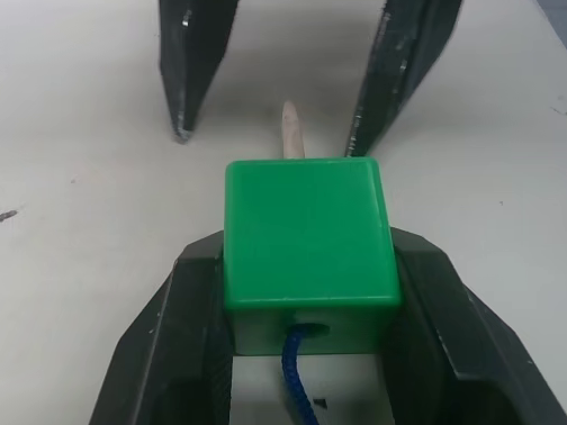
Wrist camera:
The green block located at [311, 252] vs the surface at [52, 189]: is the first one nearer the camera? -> yes
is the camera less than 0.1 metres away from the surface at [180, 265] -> yes
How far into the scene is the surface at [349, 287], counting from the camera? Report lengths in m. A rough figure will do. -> Around 0.07 metres.
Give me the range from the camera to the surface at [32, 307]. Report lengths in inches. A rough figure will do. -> Estimated at 4 inches.
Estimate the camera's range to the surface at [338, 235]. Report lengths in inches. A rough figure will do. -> I'd say 3 inches.
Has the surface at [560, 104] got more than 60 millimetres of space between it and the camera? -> yes
